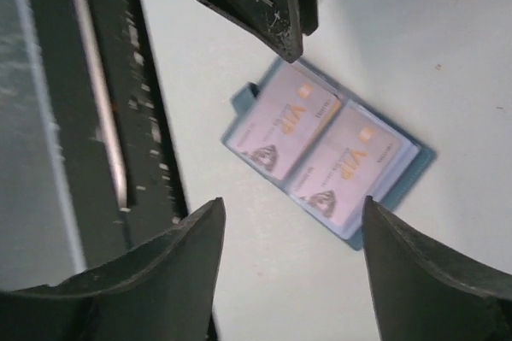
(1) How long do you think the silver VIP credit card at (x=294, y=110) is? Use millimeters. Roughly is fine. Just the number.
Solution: 86
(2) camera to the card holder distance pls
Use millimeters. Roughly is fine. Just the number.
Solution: 295
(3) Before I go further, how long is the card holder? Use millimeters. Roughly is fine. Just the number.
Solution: 164
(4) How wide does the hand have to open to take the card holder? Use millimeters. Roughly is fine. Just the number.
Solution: 101
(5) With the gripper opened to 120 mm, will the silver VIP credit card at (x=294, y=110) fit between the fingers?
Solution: Yes.
